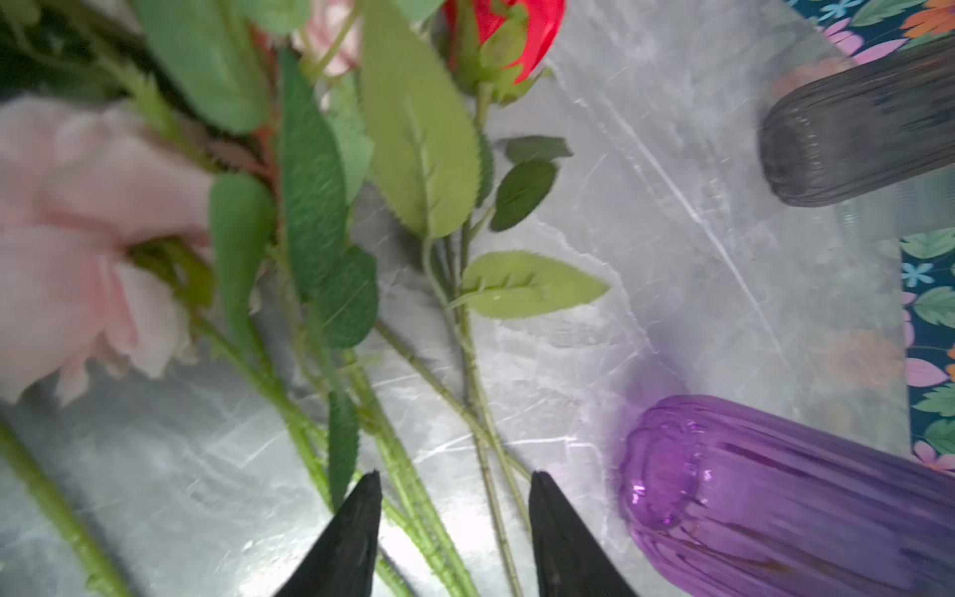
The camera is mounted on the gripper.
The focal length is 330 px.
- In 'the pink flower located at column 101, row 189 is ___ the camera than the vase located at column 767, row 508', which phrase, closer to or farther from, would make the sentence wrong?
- Farther from.
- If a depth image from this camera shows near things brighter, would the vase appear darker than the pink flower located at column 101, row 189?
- Yes.
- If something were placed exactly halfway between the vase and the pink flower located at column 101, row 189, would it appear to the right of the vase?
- No.
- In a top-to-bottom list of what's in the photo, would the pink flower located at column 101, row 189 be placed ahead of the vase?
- Yes.
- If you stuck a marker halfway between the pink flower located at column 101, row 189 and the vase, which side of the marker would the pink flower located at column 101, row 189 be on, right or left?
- Left.
